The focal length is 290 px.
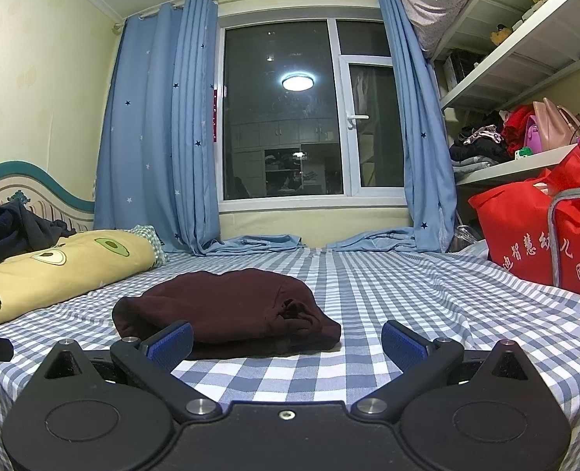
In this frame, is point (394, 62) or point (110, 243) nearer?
point (110, 243)

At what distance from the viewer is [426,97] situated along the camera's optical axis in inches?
54.03

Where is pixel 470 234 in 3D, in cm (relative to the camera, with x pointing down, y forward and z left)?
(-1.6, 120.7, -86.5)

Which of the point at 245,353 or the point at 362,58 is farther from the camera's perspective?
the point at 362,58

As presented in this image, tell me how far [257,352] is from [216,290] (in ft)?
0.644

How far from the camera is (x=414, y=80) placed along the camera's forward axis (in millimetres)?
1404

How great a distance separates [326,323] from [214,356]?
153mm

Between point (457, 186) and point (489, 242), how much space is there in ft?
2.449

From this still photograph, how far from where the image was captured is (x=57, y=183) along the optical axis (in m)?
1.337

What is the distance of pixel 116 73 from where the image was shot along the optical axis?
1.621 meters

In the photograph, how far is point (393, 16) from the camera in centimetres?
140.6

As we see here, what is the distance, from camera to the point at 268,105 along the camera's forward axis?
5.976ft

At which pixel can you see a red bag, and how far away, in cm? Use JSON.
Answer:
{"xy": [533, 232], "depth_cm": 50.0}

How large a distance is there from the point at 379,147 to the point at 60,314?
71.12 inches

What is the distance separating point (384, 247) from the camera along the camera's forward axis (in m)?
1.382

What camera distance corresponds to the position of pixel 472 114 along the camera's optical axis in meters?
1.467

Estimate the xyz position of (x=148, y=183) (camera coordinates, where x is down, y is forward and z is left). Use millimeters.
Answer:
(-342, 1684, 895)
